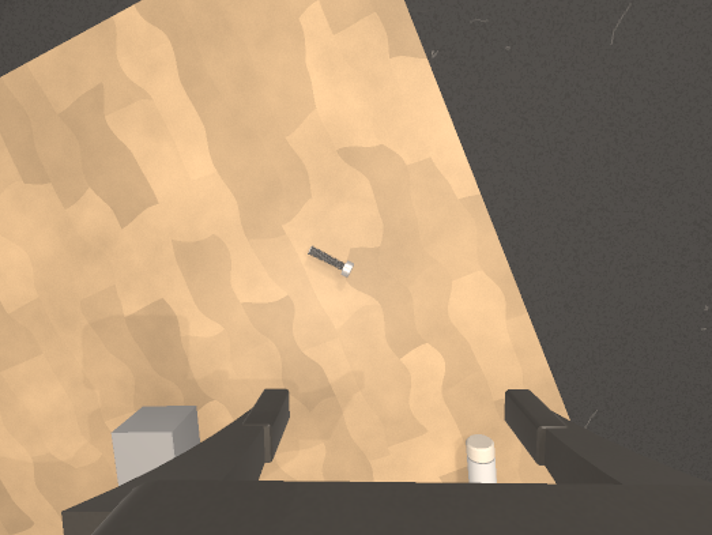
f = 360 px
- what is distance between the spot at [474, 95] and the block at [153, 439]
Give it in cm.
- roughly 26.2 centimetres
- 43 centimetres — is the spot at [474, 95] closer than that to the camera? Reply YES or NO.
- YES
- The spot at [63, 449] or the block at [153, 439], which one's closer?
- The block at [153, 439] is nearer.
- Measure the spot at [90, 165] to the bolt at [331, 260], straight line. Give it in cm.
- 15.2 centimetres or so.
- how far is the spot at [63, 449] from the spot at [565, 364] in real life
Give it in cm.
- It's about 32.8 centimetres.
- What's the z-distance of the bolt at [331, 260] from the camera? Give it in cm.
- Its depth is about 21.0 centimetres.
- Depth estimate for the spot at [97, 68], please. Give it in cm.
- Maybe 20.7 centimetres.
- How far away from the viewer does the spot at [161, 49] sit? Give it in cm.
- Approximately 20.5 centimetres.
